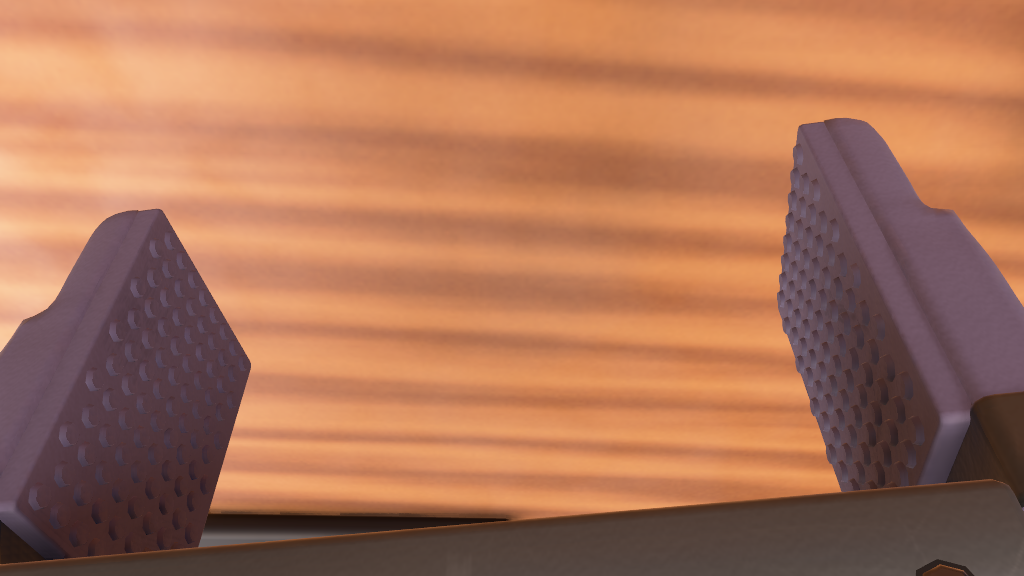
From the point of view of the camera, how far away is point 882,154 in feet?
0.34

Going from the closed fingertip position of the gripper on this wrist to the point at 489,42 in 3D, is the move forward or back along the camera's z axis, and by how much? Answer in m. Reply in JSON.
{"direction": "forward", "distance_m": 0.036}

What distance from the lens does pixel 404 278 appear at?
215 mm

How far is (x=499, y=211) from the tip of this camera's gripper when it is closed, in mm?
69

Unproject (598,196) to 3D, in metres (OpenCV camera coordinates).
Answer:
(0.021, -0.022, 0.196)

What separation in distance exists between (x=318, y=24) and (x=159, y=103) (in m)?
0.04

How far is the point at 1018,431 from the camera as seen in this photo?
72mm

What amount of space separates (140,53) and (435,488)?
0.579 feet

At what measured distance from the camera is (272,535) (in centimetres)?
29.1

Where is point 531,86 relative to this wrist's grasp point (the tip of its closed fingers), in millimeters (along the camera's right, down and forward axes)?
(8, -39, 43)

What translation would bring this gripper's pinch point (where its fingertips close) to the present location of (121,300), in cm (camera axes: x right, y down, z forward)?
(-5.0, 0.6, -2.2)

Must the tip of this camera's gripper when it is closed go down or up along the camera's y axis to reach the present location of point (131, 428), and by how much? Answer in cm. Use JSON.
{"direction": "down", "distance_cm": 2.4}

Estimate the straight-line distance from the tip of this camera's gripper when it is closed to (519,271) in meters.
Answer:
0.08

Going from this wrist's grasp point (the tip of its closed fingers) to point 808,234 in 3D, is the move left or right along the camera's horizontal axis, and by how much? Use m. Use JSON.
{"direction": "right", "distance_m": 0.046}

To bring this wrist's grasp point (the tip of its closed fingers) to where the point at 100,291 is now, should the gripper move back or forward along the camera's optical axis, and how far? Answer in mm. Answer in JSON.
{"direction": "back", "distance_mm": 21}

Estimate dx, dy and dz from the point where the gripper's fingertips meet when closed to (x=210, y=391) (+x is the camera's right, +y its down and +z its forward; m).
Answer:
(-0.045, 0.022, -0.001)

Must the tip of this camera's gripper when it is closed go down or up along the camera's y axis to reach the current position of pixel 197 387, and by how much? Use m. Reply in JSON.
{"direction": "down", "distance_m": 0.021}

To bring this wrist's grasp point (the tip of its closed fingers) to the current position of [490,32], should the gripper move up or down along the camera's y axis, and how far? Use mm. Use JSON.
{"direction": "up", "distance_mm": 48}

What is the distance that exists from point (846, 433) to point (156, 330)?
3.85 inches

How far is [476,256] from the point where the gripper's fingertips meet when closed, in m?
0.08
